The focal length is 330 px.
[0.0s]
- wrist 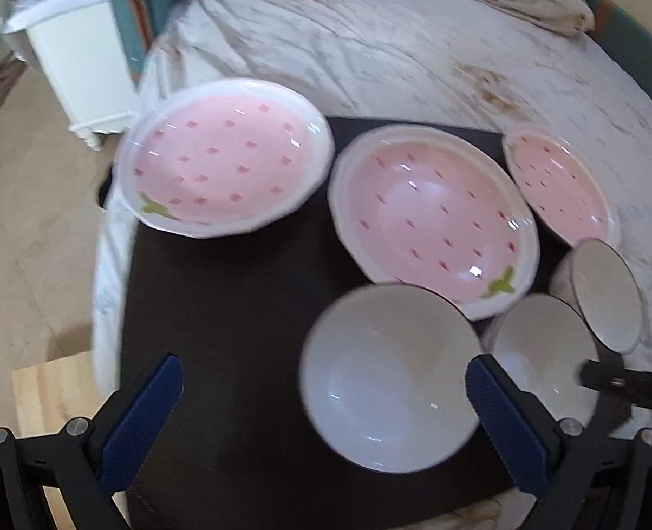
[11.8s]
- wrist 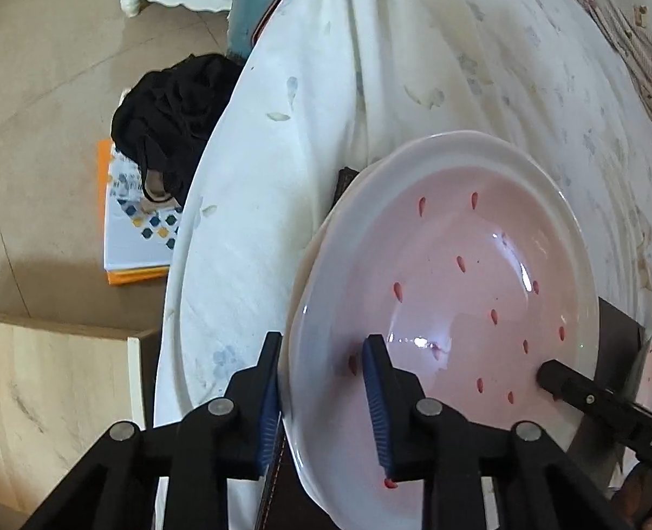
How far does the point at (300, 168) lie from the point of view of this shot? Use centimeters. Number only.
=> 14.2
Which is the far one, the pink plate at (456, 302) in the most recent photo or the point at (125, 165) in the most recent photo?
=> point at (125, 165) in the most recent photo
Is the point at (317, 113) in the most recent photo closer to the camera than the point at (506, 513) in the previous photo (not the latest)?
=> Yep.
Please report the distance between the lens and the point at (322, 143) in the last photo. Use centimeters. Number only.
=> 14.4
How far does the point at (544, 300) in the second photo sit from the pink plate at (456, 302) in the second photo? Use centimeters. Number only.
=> 7.3
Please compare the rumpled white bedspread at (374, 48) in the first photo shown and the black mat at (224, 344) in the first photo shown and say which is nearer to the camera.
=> black mat
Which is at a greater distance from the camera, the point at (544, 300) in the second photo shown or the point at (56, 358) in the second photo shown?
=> point at (56, 358) in the second photo shown
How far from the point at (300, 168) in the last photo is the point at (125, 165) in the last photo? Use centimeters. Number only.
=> 35.1
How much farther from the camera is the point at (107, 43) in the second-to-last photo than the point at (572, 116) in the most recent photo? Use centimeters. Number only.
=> 26.5
